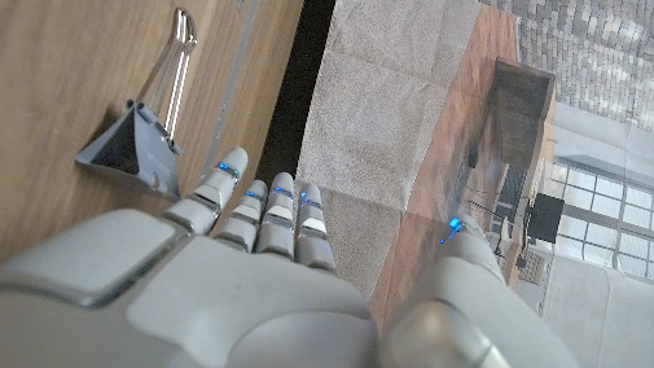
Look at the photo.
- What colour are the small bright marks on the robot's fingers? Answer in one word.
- Blue
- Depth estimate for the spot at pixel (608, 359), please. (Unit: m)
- about 0.506 m
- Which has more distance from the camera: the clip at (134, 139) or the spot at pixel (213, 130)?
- the spot at pixel (213, 130)
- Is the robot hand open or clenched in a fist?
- Open
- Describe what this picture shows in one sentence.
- A grey robot hand reaches out near a dark binder clip with metal handles on a wooden surface, with a room containing a desk and windows seen sideways in the background.
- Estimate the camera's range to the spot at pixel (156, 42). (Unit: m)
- about 0.149 m
